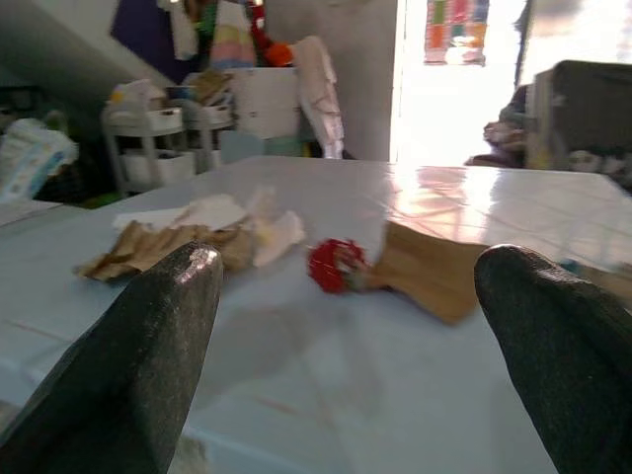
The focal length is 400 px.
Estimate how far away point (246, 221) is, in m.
0.481
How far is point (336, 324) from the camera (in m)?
0.303
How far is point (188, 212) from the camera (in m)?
0.522
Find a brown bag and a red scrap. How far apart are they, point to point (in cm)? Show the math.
Brown bag: at (434, 272), depth ≈ 35.1 cm
Red scrap: at (335, 264), depth ≈ 32.8 cm
Difference in the image plane ≈ 8.9 cm
Depth difference = 35.1 − 32.8 = 2.3 cm
Straight-line distance = √(difference in the image plane² + depth difference²) = √(8.9² + 2.3²) = 9.2 cm
